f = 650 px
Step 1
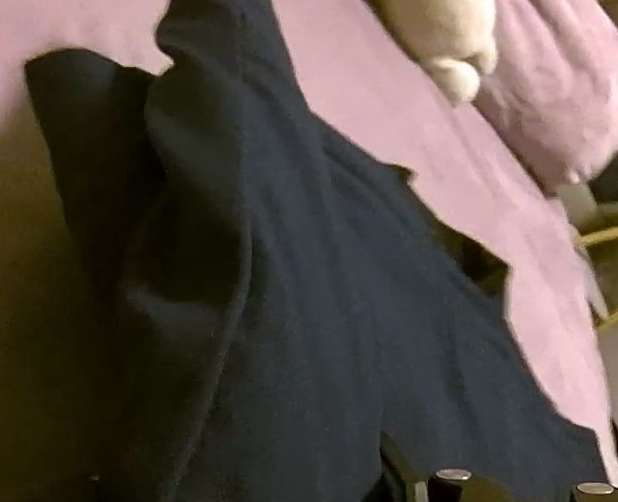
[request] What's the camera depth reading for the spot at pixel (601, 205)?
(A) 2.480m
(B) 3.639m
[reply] (A)
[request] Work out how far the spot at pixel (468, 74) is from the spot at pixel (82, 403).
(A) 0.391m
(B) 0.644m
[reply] (B)
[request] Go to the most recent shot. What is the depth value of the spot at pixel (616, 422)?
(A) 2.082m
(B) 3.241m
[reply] (A)
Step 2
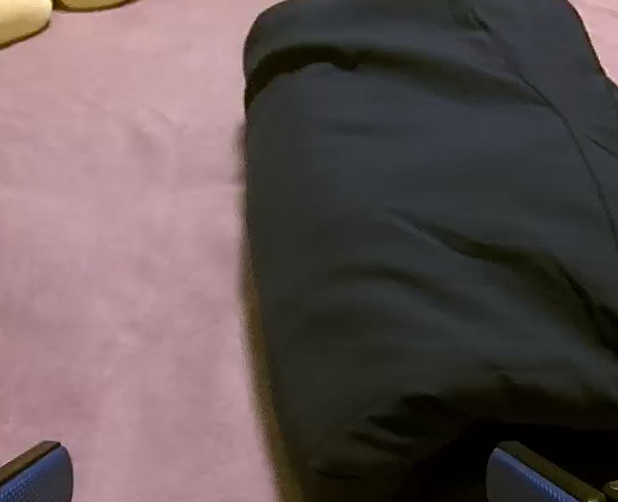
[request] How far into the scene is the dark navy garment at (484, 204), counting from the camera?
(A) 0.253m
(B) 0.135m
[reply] (A)
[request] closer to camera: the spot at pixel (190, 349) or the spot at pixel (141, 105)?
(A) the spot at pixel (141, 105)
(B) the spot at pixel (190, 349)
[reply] (B)
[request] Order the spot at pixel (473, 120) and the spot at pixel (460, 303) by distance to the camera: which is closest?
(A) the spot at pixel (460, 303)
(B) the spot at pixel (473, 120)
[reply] (A)
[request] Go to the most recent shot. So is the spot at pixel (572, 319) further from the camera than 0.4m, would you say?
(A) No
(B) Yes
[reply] (A)
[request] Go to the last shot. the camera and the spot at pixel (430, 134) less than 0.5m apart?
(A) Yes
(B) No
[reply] (A)
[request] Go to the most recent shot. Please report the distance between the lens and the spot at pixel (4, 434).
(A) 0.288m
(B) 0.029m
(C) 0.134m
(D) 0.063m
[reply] (A)
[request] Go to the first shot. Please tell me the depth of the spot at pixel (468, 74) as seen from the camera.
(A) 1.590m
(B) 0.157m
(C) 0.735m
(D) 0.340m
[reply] (C)
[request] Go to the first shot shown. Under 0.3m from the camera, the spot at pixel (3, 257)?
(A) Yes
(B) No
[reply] (A)
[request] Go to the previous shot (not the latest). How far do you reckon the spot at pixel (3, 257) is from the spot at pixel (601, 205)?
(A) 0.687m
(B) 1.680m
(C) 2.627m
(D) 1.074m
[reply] (C)
